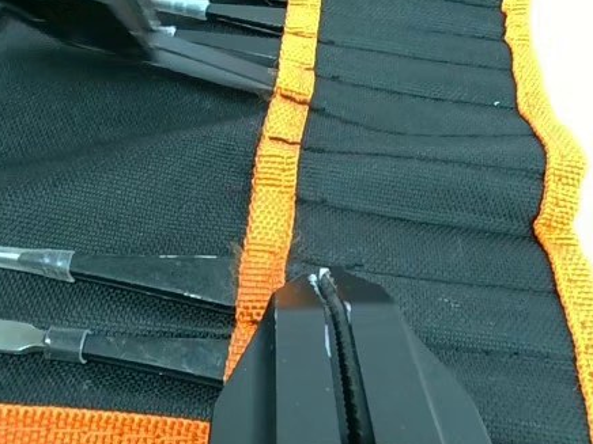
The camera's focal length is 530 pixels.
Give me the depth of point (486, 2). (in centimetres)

16.8 centimetres.

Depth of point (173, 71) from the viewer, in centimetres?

13.7 centimetres.

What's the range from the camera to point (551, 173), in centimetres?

12.3 centimetres.

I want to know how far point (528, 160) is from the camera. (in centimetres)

12.7 centimetres.

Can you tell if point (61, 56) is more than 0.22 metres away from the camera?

No.

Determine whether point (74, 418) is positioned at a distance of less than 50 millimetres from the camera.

No.

